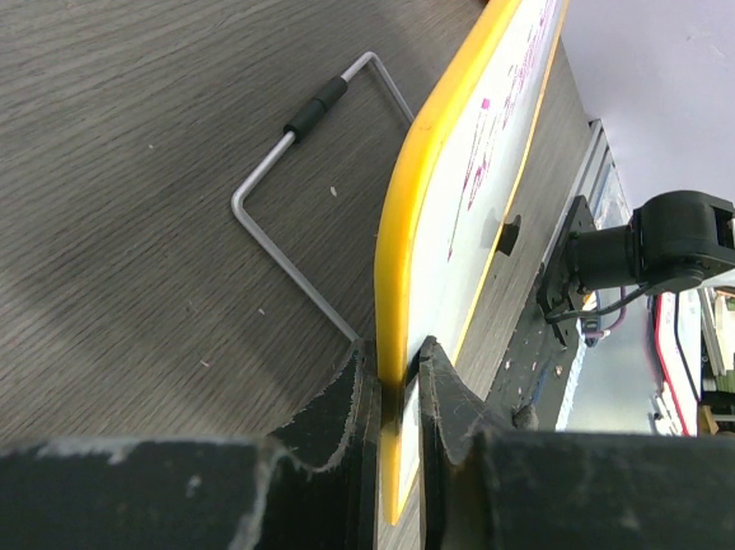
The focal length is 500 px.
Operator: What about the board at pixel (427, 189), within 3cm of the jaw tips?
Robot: nope
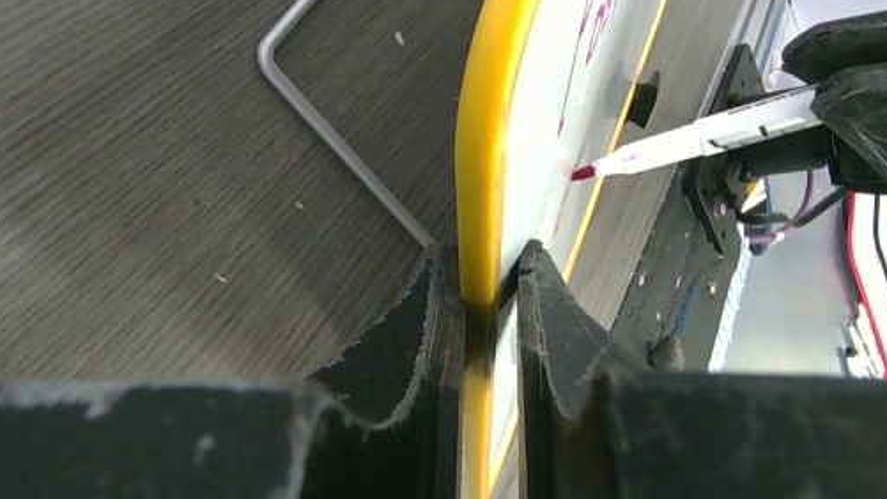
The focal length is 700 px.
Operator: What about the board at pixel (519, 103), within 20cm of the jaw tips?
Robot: yep
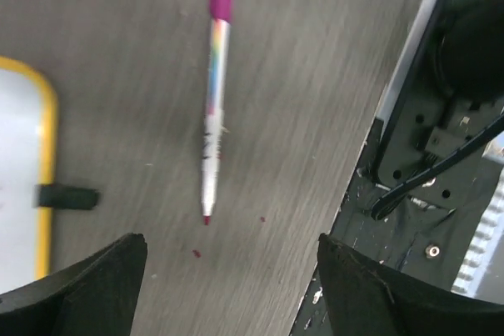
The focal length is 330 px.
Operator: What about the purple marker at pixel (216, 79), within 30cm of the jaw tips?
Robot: yep
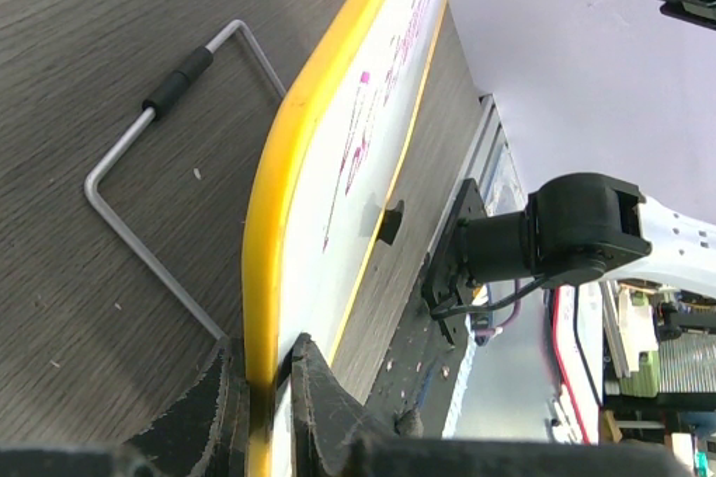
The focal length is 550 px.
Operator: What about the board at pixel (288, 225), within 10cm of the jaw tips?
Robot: yep
